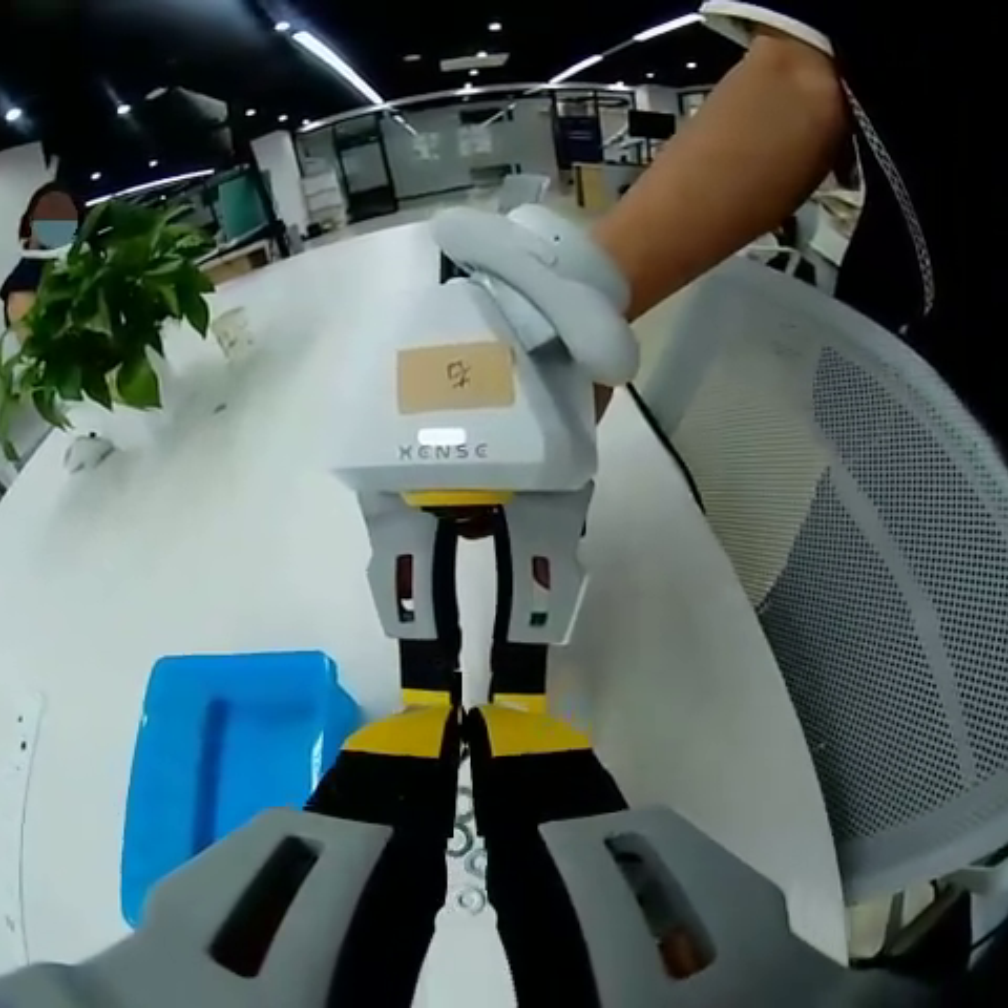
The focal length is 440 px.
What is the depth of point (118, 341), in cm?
36.4
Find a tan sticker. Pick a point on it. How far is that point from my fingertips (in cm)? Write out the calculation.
Where the fingertips would meet: pixel (476, 713), depth ≈ 11.6 cm
Tan sticker: pixel (456, 376), depth ≈ 9.2 cm
Forward = object depth − fingertip depth = 9.2 − 11.6 = -2.4 cm
Right of the fingertips ≈ -0.5 cm
Down from the fingertips ≈ -8.6 cm
Total distance = √(forward² + right² + down²) = √((-2.4)² + (-0.5)² + (-8.6)²) = 8.9 cm
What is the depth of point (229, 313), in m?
0.60
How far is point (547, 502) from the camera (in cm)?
15.5
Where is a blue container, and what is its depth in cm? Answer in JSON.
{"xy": [240, 733], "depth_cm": 21.8}
